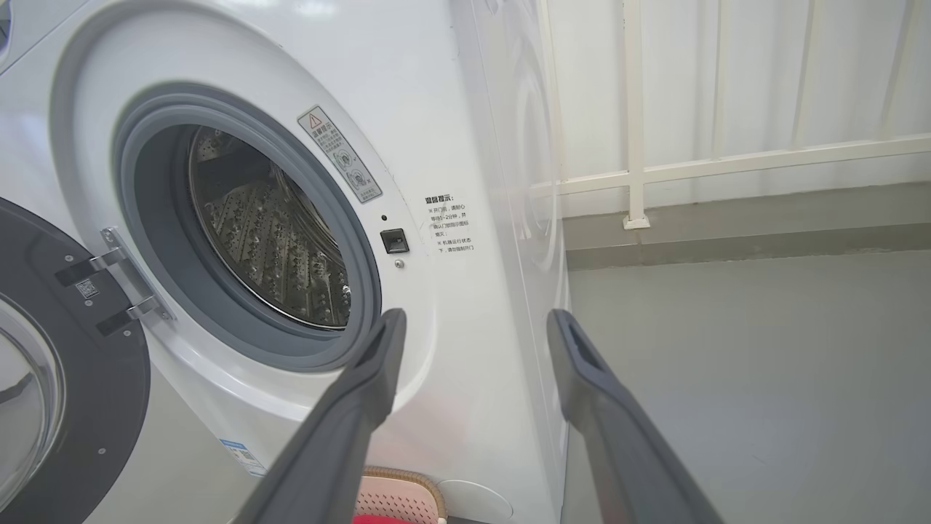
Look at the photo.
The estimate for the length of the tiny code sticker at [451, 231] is 0.04 m.
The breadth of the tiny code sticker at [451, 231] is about 0.03 m.
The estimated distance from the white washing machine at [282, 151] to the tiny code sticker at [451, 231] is 0.15 m.
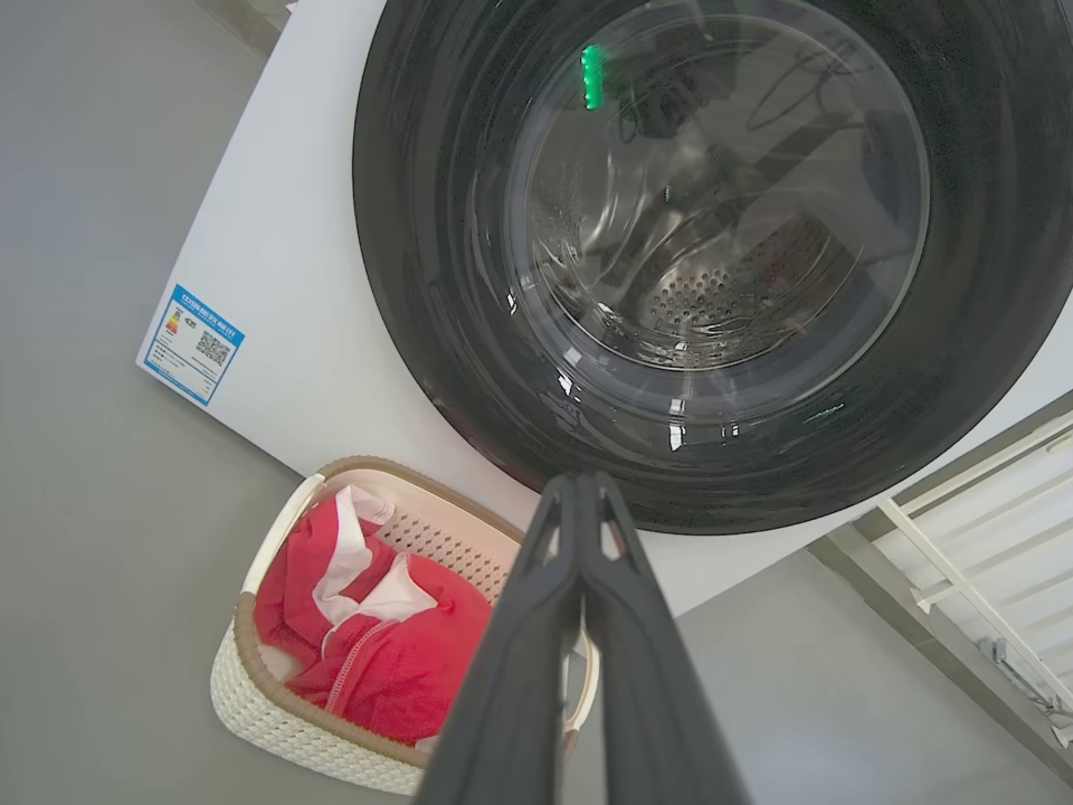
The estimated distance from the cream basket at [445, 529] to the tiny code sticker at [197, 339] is 0.27 m.
